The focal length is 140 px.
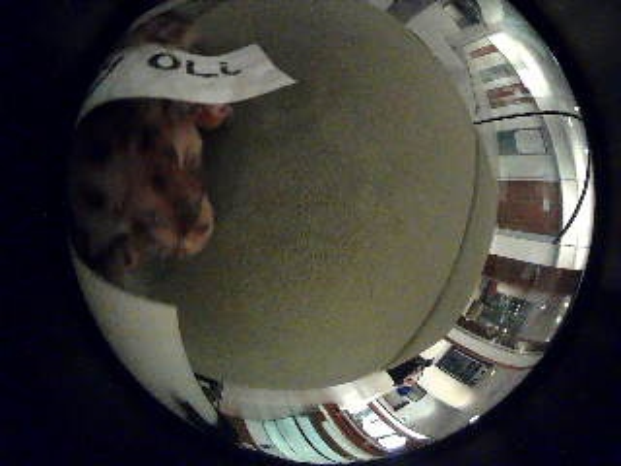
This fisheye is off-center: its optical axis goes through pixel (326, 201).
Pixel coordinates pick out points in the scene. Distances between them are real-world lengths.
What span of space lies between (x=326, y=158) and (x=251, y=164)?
0.161ft

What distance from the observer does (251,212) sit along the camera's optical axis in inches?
3.17

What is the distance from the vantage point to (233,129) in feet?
0.238

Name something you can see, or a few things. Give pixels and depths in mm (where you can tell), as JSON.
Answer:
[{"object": "building", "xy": [515, 195]}, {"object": "green table", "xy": [350, 214], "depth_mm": 106}, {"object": "toy", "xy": [136, 185]}]

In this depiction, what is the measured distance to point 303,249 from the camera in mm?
94

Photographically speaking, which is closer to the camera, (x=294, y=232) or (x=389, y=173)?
(x=294, y=232)

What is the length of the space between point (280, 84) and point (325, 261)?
12.8 centimetres

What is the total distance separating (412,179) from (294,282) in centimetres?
14.1

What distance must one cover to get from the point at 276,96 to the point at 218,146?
5.0cm

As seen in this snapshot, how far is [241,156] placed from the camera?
0.249ft

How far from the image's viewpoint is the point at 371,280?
0.396 ft

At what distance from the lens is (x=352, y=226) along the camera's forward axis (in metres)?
0.108

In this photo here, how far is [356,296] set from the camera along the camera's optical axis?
11.5 centimetres

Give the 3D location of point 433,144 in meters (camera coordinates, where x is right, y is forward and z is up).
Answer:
(0.134, 0.148, 0.067)

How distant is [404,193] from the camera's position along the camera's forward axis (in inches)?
5.05

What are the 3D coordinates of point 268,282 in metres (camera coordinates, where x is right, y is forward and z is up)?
(-0.040, 0.086, -0.058)

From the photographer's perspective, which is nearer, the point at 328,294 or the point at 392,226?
the point at 328,294
